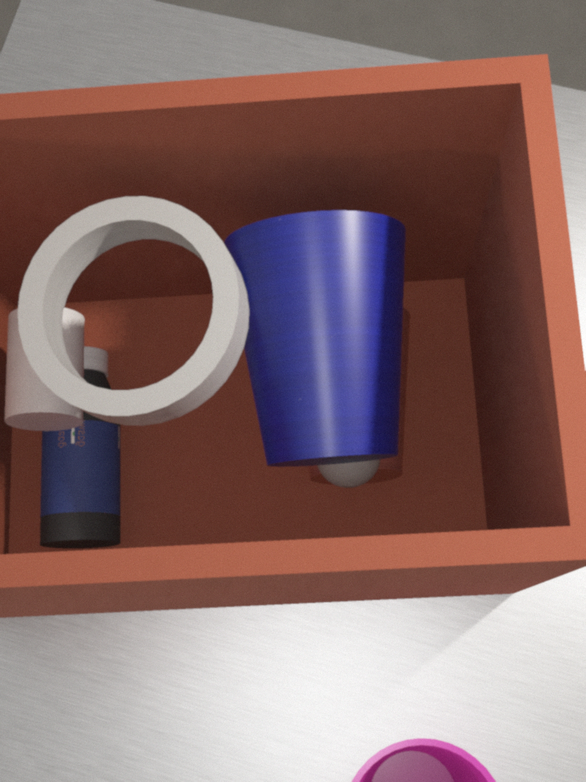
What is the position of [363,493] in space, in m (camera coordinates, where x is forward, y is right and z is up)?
(0.582, 0.041, -0.059)

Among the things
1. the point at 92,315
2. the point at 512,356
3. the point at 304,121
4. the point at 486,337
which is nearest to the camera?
the point at 304,121

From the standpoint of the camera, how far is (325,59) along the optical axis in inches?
25.89

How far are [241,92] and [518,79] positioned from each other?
0.364ft

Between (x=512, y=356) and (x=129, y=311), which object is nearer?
(x=512, y=356)

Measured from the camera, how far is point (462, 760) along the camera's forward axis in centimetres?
46.3

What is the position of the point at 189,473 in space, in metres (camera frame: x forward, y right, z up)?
(0.591, -0.061, -0.048)

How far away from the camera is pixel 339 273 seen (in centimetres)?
43.4

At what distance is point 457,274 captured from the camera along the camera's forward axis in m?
0.604

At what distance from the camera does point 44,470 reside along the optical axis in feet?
1.836

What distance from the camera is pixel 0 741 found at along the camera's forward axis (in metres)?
0.562

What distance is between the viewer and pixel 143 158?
1.471 ft

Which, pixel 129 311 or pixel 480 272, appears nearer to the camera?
pixel 480 272

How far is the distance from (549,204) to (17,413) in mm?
288

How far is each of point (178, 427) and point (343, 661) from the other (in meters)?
0.165

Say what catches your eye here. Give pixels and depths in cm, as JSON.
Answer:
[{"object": "cup", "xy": [324, 334], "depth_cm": 43.3}]

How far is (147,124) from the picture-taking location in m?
0.420

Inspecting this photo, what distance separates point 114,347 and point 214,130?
21.8 centimetres
